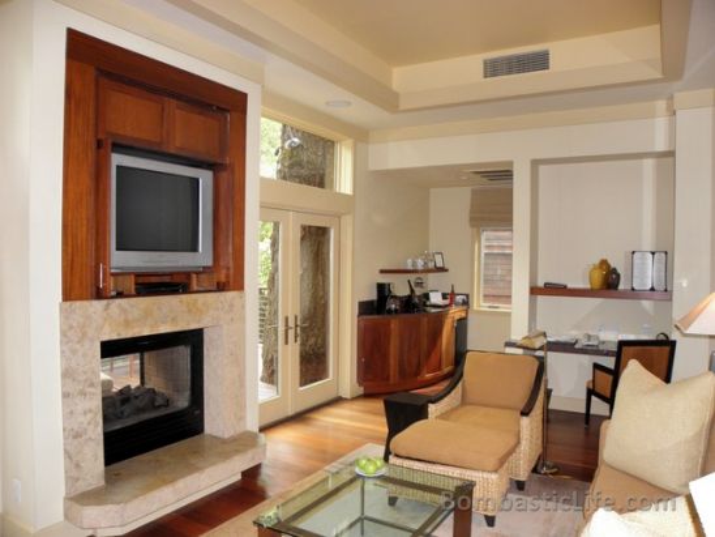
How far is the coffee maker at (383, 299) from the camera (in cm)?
648.8
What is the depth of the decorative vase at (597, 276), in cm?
539.1
